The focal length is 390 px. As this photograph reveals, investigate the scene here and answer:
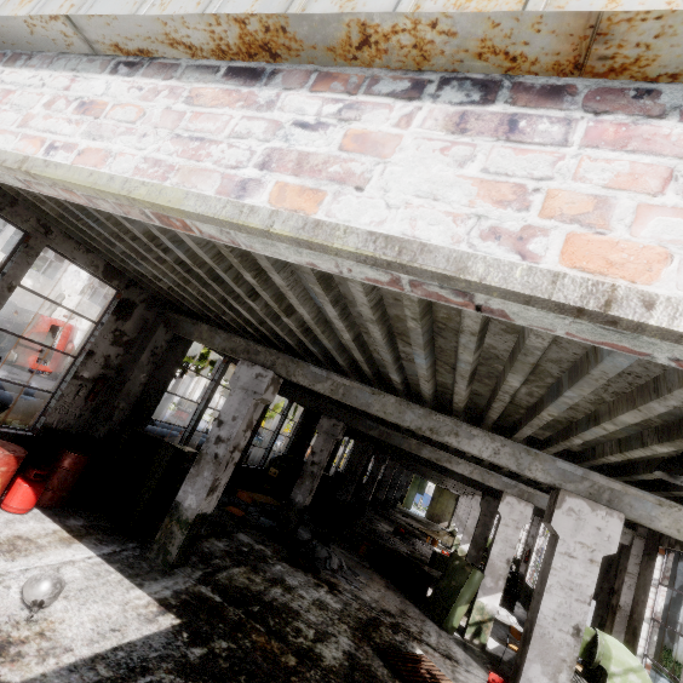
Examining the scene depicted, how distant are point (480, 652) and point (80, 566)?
380 inches

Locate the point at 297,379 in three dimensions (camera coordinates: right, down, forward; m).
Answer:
(-0.87, 0.75, 7.56)

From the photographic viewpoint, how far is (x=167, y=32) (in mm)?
2284

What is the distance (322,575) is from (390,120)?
36.0 ft

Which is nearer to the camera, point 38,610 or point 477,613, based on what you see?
point 38,610

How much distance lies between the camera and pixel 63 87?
105 inches

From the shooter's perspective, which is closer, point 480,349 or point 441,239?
point 441,239

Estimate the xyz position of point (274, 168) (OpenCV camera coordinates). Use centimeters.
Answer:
(-33, -84, 188)

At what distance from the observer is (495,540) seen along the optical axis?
10.8 m

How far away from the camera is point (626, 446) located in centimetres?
474

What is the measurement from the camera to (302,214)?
5.69 feet

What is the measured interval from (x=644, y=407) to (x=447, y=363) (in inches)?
82.7

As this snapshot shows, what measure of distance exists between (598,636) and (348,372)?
7.05m

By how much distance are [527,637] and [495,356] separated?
14.0ft

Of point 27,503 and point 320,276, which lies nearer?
point 320,276

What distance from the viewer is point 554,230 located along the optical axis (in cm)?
142

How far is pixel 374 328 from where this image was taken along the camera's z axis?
4.43m

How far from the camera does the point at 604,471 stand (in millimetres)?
6403

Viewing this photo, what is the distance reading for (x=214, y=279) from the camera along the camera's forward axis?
18.1ft

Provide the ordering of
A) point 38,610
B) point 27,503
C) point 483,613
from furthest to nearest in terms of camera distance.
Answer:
point 483,613, point 27,503, point 38,610

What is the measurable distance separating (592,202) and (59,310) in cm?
3403

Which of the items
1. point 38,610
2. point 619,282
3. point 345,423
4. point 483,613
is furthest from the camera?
point 345,423

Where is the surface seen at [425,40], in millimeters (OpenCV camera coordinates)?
(374, -1344, 1748)
